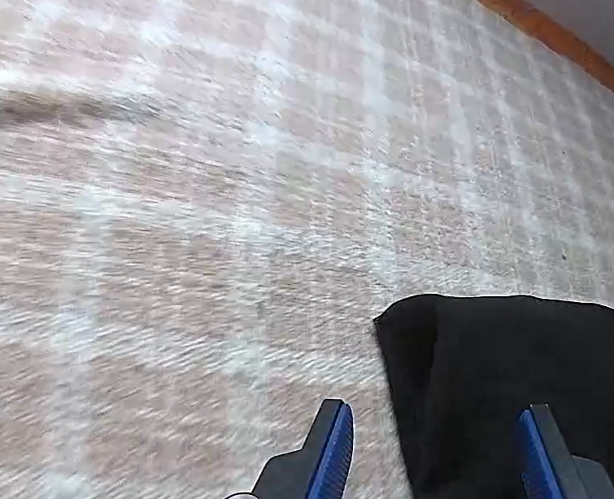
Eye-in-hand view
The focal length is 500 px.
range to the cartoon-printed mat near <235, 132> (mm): Cartoon-printed mat not visible.
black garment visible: 1.
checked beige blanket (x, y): <97, 165>
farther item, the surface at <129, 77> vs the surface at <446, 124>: surface at <446, 124>
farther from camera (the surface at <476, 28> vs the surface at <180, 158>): surface at <476, 28>
